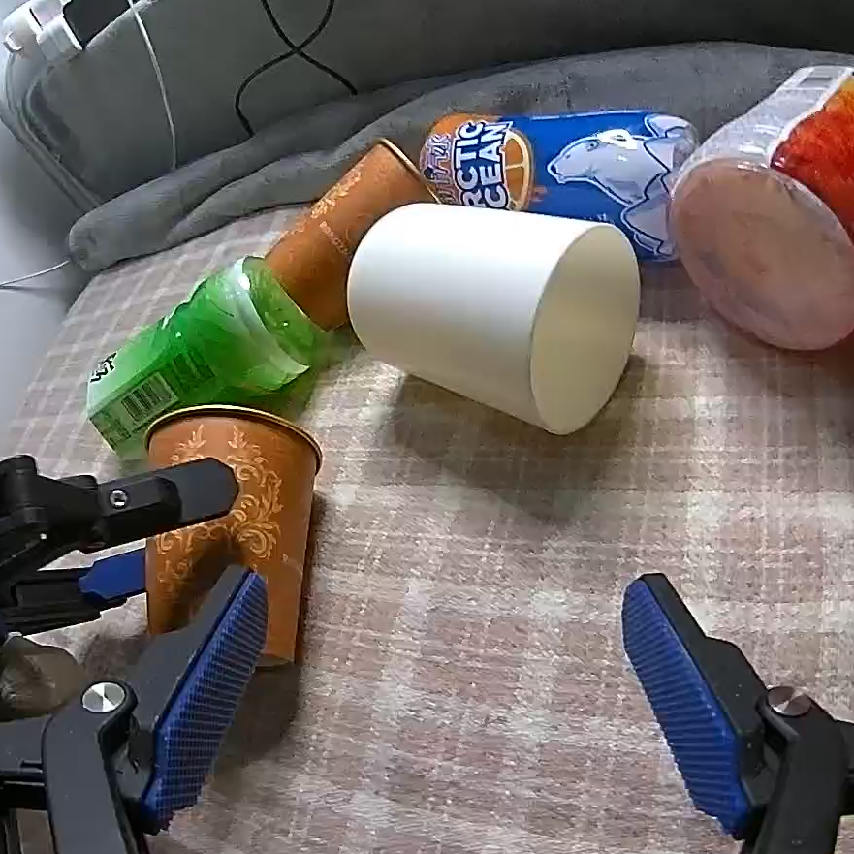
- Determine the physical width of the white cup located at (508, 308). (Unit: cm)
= 6.6
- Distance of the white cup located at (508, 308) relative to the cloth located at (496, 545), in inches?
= 3.2
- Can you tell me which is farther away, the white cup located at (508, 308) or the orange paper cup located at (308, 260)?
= orange paper cup
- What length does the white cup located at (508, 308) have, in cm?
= 10.9
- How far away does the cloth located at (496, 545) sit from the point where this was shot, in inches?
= 8.1
